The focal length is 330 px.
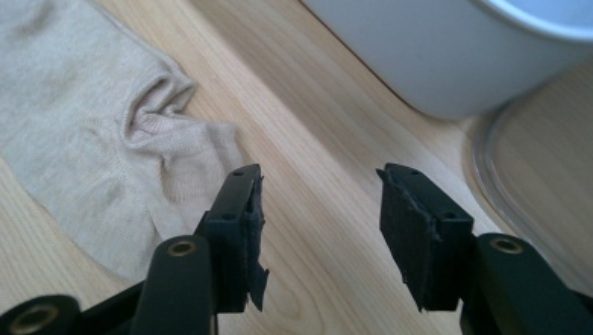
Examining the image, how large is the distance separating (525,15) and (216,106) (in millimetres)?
127

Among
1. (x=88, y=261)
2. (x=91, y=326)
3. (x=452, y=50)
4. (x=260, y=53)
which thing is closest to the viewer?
(x=91, y=326)

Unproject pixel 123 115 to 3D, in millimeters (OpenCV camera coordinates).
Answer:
(-85, -25, 161)

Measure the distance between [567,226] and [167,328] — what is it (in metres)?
0.179

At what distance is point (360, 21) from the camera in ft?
0.461

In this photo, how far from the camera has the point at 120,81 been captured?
0.165 metres

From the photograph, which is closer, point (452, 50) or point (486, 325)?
point (486, 325)

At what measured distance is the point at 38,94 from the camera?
0.163 m

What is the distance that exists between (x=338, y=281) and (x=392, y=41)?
0.104m

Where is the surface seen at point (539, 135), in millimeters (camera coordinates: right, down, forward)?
(120, -16, 163)

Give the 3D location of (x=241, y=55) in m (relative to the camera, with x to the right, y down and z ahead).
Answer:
(-0.028, -0.058, 0.170)

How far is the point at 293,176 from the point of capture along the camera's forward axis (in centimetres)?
15.7

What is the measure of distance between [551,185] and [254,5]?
0.574ft

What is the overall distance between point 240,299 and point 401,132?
0.118 meters

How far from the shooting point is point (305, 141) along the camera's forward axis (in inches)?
6.32

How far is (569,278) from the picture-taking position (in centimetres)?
14.9

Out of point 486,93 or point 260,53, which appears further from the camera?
point 260,53

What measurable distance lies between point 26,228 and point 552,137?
0.840 ft

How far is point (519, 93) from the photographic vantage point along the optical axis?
124 mm

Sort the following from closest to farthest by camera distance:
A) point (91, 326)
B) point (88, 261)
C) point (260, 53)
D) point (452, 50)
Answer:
1. point (91, 326)
2. point (452, 50)
3. point (88, 261)
4. point (260, 53)

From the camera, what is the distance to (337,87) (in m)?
0.167

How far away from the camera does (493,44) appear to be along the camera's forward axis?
0.099m
